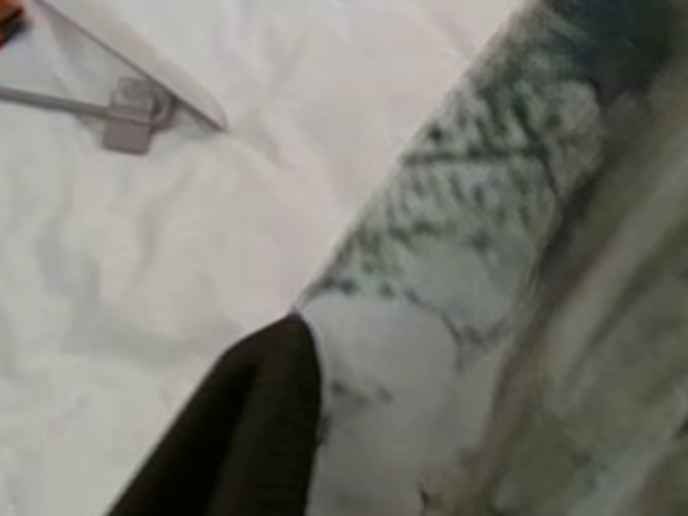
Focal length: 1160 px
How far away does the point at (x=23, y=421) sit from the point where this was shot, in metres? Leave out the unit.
0.684
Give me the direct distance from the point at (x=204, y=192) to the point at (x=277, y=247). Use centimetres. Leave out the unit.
6.4
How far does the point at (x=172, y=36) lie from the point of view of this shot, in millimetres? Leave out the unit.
872
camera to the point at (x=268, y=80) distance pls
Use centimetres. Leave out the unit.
85.0
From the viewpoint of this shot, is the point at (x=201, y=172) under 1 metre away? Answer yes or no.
yes
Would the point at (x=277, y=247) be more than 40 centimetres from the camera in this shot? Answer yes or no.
yes
